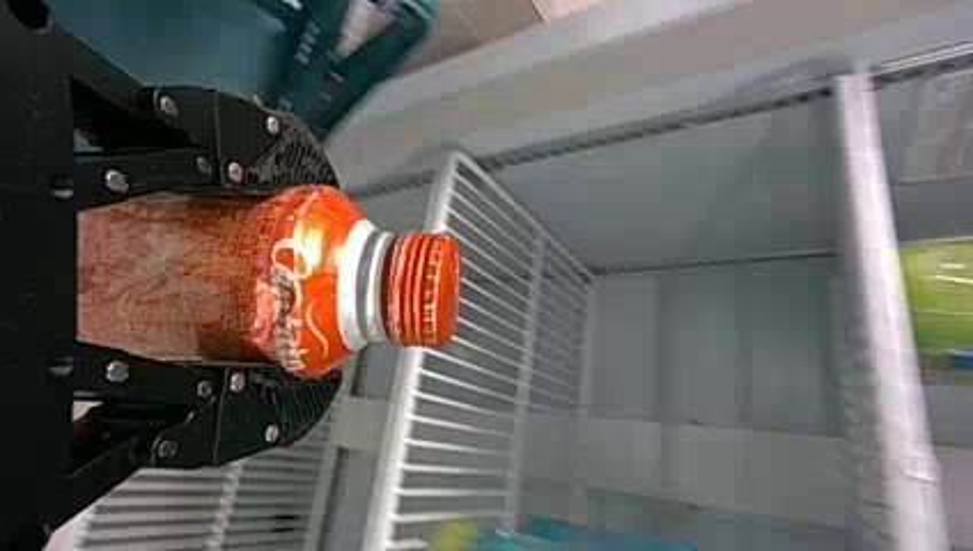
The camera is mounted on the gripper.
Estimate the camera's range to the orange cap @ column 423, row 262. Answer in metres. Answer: 0.154 metres
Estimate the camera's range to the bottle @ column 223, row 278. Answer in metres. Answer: 0.141 metres
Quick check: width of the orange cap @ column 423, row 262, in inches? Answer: 0.9 inches
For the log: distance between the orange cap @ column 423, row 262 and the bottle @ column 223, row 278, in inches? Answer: 2.2 inches
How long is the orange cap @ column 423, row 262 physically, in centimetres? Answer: 3.5 centimetres
